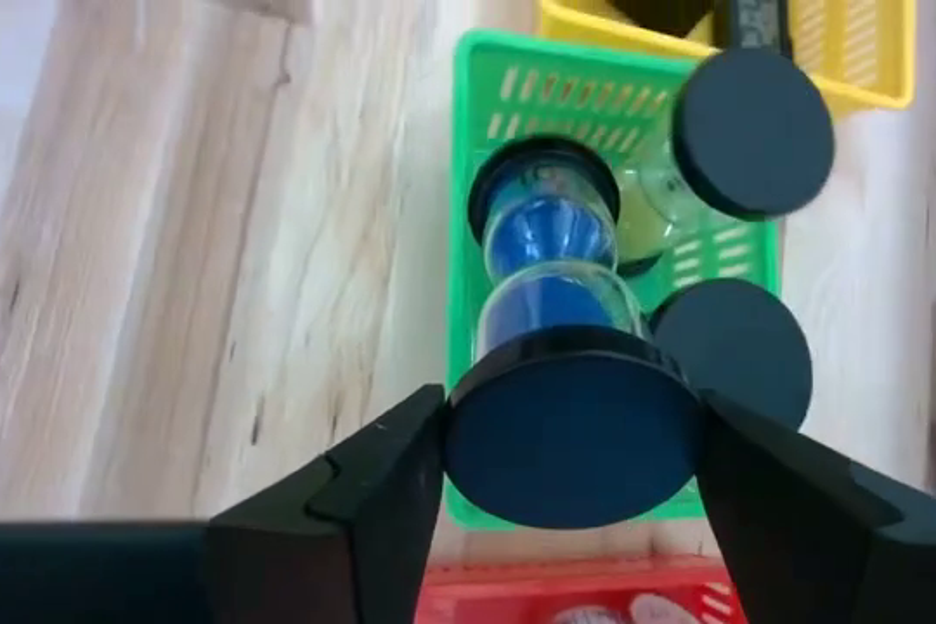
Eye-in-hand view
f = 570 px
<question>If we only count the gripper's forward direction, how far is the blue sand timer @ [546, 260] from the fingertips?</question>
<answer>The forward distance from the fingertips along the tool axis to the blue sand timer @ [546, 260] is 0.030 meters.</answer>
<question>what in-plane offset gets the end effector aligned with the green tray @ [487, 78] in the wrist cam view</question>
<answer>The gripper is lined up with the green tray @ [487, 78] once it moves 0.020 meters left and 0.064 meters up.</answer>
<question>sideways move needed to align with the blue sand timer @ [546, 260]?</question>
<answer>Measured left/right from the fingertips, the blue sand timer @ [546, 260] sits 0.003 meters left.</answer>
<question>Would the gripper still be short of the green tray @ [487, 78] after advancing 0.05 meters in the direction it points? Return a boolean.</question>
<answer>True</answer>
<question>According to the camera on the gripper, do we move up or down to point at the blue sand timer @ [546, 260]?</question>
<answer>For the jaws to point directly at the blue sand timer @ [546, 260], the camera frame direction is up.</answer>
